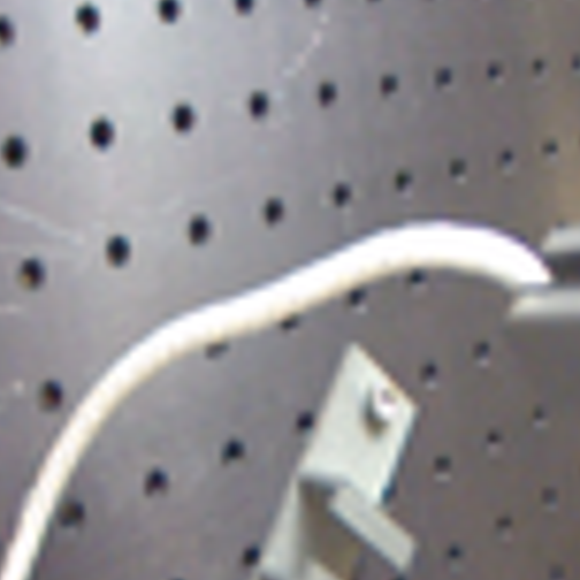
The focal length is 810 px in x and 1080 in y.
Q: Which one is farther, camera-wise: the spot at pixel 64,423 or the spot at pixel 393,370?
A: spot at pixel 393,370
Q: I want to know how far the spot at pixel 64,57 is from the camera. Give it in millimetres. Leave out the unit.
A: 210
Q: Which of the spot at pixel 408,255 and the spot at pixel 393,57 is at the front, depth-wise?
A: spot at pixel 408,255
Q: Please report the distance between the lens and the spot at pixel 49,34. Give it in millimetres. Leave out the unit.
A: 208
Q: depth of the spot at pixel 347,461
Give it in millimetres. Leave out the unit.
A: 248
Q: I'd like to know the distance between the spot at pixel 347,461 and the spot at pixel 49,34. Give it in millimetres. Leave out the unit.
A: 131
